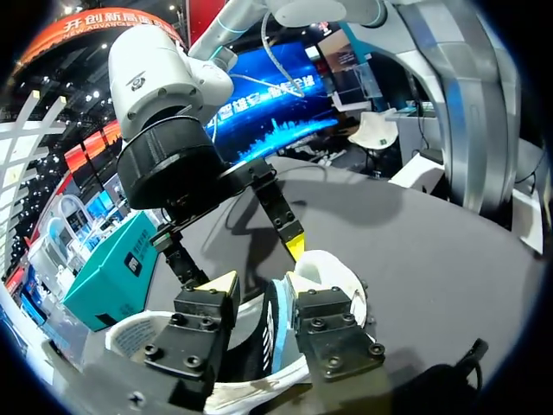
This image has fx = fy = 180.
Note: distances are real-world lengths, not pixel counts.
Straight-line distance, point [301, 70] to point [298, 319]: 2.752m.
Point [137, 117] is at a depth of 0.116m.
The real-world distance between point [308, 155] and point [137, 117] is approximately 3.170m.
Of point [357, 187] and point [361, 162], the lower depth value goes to point [357, 187].
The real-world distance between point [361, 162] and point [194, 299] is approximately 2.437m.
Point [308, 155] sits 3.072m from the camera.
